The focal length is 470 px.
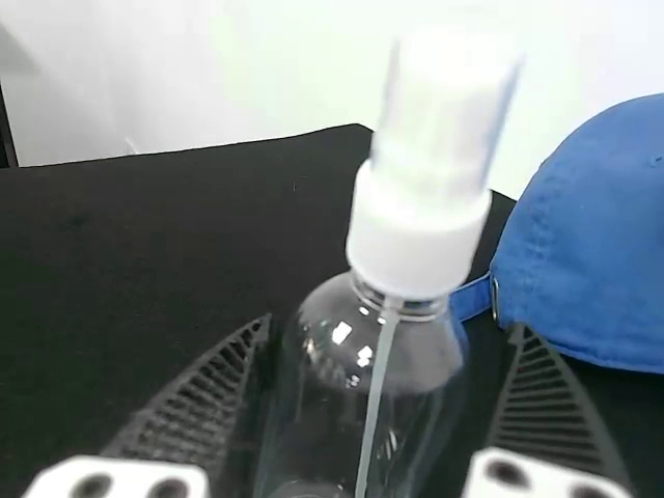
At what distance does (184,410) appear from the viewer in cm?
9.2

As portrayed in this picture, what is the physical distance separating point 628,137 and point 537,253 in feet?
0.218

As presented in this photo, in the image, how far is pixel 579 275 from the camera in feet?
0.708

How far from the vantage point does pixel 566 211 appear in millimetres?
219

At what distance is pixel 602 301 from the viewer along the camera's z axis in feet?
0.694

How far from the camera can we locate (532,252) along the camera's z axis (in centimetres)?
22.8

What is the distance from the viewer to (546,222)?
0.736 ft

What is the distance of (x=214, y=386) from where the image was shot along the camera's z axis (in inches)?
3.83

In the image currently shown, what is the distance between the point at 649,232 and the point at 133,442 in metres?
0.214

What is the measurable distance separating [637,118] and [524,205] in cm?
6.4

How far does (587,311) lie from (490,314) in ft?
0.172

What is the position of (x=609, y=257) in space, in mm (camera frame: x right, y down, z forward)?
(127, 6, 209)

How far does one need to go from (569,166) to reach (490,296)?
0.251 feet

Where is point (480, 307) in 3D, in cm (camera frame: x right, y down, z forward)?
(8.5, 3.4, 25.6)

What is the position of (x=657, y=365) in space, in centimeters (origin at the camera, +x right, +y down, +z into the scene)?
(14.6, 5.3, 20.6)

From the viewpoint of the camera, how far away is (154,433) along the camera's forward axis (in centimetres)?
8.7

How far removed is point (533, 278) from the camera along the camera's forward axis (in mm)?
227
